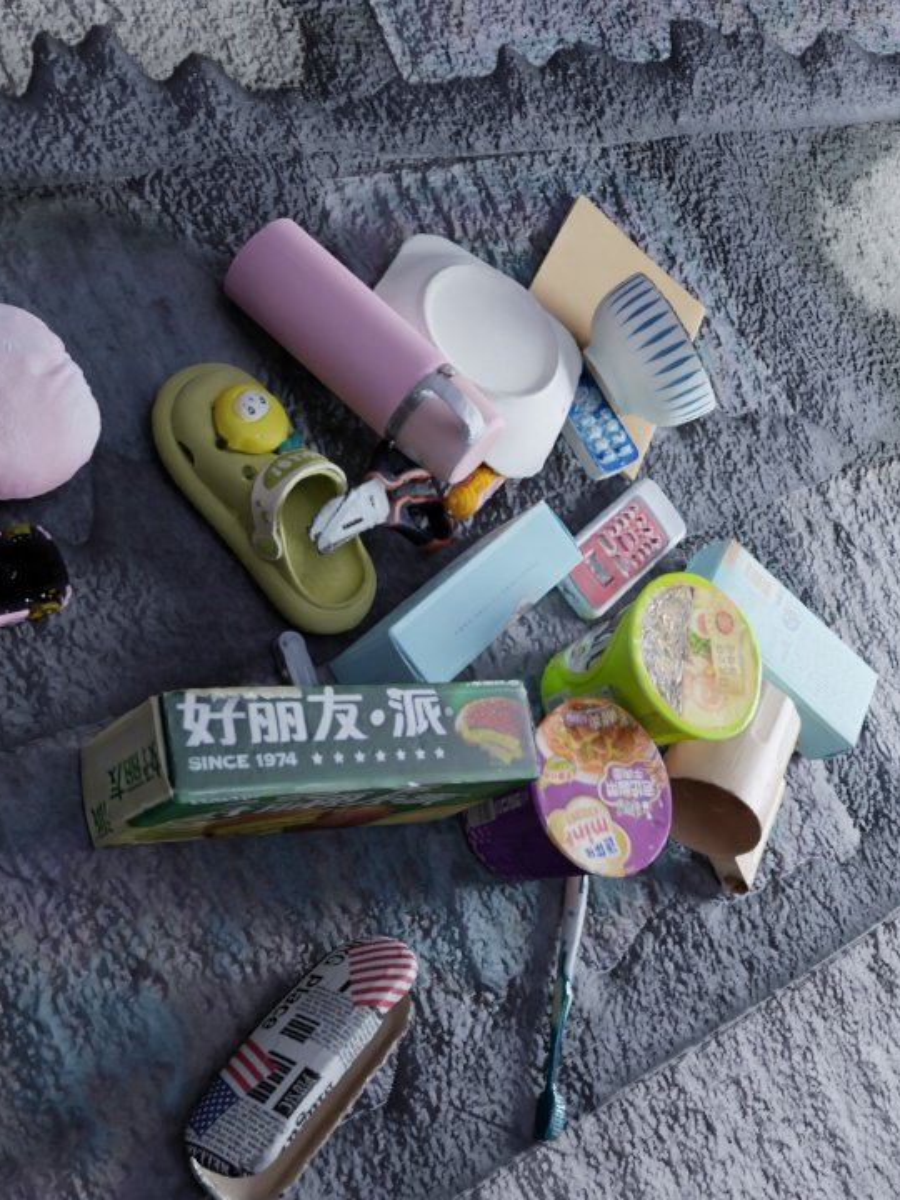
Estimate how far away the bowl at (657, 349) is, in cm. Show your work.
Edges: (605, 294), (685, 423)
Physical span: about 11.3 cm
Span in the image = sqrt((685 - 605)^2 + (423 - 294)^2) = 152 px
Focal length: about 1530 px
Distance from the camera = focal length * physical span / span in the image = 1530 * 11.3 / 152 = 113.7 cm
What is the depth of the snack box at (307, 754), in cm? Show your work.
Edges: (79, 774), (533, 736)
Physical span: about 25.9 cm
Span in the image = sqrt((533 - 79)^2 + (774 - 736)^2) = 456 px
Distance from the camera = focal length * physical span / span in the image = 1530 * 25.9 / 456 = 86.9 cm
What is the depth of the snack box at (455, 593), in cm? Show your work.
Edges: (339, 682), (551, 507)
Physical span: about 17.8 cm
Span in the image = sqrt((551 - 339)^2 + (682 - 507)^2) = 275 px
Distance from the camera = focal length * physical span / span in the image = 1530 * 17.8 / 275 = 99.0 cm
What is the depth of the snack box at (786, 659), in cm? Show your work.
Edges: (723, 539), (851, 748)
Physical span: about 18.6 cm
Span in the image = sqrt((851 - 723)^2 + (748 - 539)^2) = 245 px
Distance from the camera = focal length * physical span / span in the image = 1530 * 18.6 / 245 = 116.2 cm
